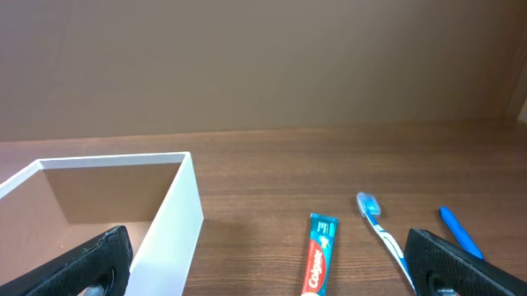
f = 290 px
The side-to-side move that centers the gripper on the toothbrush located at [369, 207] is 12.1 centimeters right.
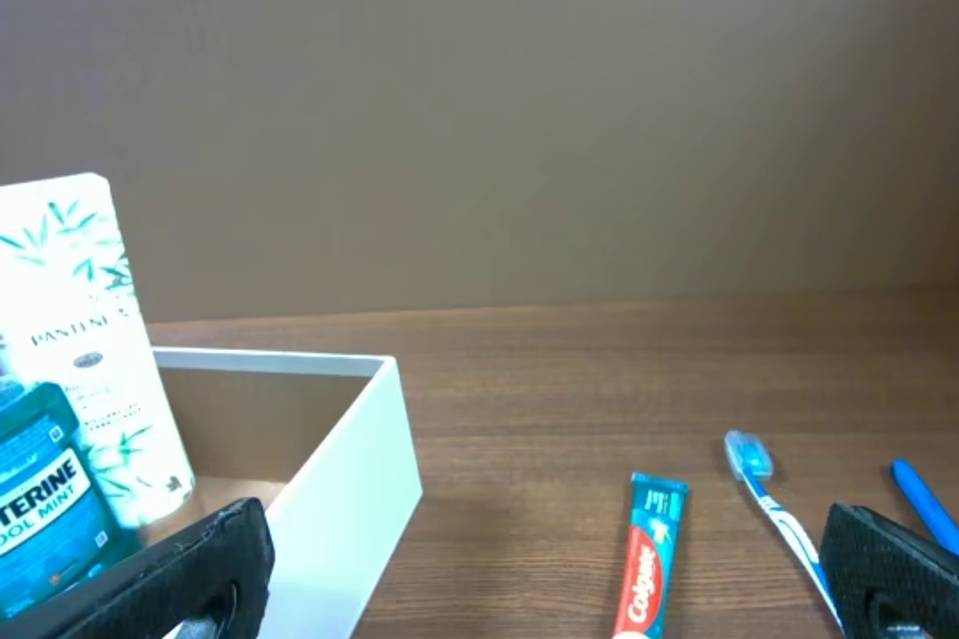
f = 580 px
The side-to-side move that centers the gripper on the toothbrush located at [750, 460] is 12.1 centimeters right.
